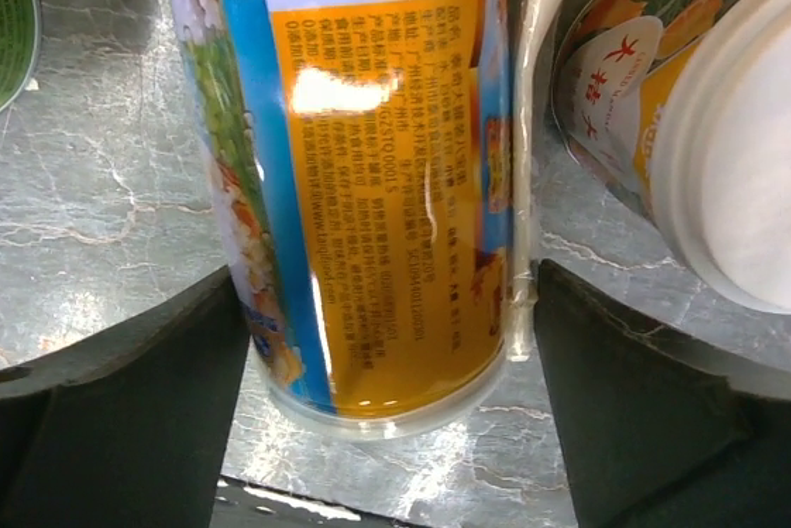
sideways move needed to align with the white-lidded can seen at 702,86?
A: 5.1 centimeters to the left B: 5.1 centimeters to the right
B
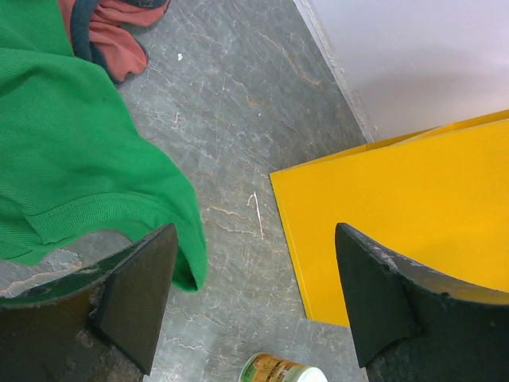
sideways move needed to align with the short white-lidded can? [cm]
0.8 centimeters to the right.
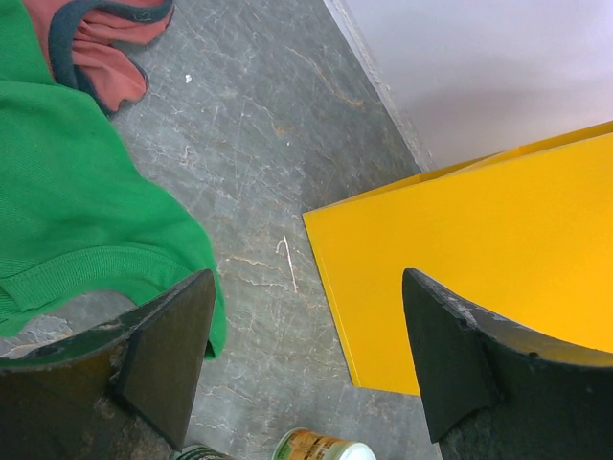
sideways move needed to align with the red cloth seen at 118,80?
A: 15.3 centimeters to the left B: 15.3 centimeters to the right
A
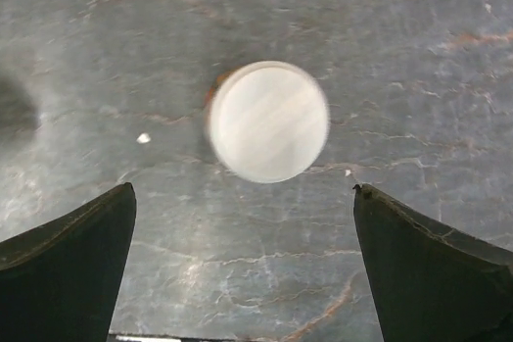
sideways move needed to align with the short white-lidded can? [cm]
1.2 centimeters to the right.
